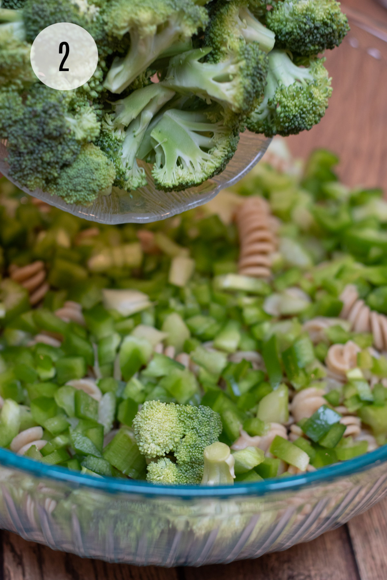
Q: Camera-to-diced celery at (241, 284) range?
[1] 47.3 centimetres
[2] 31.1 centimetres
[3] 13.5 centimetres
[4] 20.5 centimetres
A: 2
Q: From this photo, how wide is the spiral pasta at (255, 237)?
[1] 3.0 centimetres
[2] 1.6 centimetres
A: 2
Q: Compute the real length of the diced celery at (241, 284).
[1] 2.4 centimetres
[2] 1.3 centimetres
A: 1
Q: How far from the camera would you say the spiral pasta at (255, 237) is?
[1] 22.3 centimetres
[2] 15.5 centimetres
[3] 32.1 centimetres
A: 3
